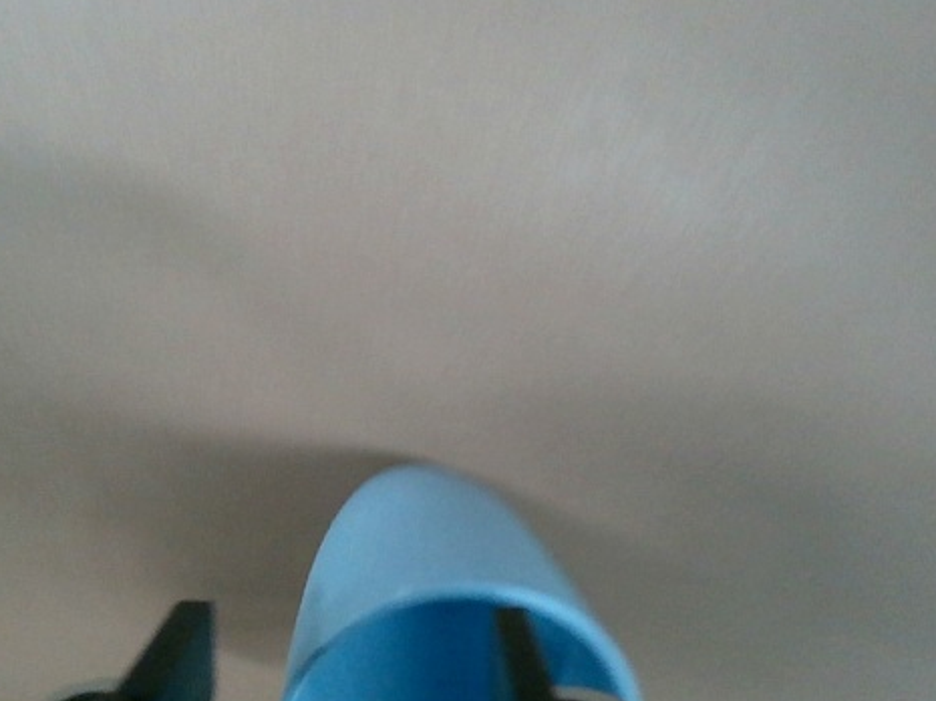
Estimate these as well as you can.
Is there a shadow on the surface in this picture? Yes, there is.
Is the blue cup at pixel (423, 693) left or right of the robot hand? Right
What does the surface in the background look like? It is a plain, smooth, greyish-beige surface with soft shadows across it.
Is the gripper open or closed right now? It's open.
